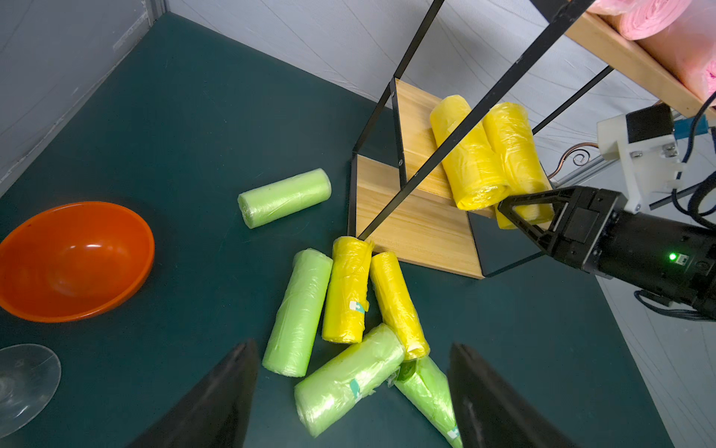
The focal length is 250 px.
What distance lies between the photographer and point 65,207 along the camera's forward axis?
24.7 centimetres

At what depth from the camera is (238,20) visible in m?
0.536

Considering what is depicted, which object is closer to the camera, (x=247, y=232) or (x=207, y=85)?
(x=247, y=232)

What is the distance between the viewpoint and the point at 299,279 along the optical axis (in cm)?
32.4

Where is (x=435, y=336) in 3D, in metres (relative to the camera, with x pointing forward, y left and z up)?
(0.406, -0.130, -0.181)

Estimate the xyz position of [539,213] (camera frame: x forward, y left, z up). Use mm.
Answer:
(273, -201, 4)

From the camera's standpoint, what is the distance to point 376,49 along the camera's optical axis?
22.16 inches

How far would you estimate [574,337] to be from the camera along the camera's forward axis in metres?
0.530

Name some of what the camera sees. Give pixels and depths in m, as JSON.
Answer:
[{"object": "counter", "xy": [155, 116], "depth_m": 0.391}]

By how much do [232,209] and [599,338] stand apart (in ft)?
2.614

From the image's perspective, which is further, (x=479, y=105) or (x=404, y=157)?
(x=404, y=157)

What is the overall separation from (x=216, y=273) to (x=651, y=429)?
2.782 feet

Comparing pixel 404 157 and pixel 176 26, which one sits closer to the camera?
pixel 404 157

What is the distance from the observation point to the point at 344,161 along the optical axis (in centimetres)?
50.3

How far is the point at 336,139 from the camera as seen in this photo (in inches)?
20.62

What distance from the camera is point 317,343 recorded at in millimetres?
334

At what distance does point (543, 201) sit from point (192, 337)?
0.409m

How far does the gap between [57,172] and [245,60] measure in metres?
0.364
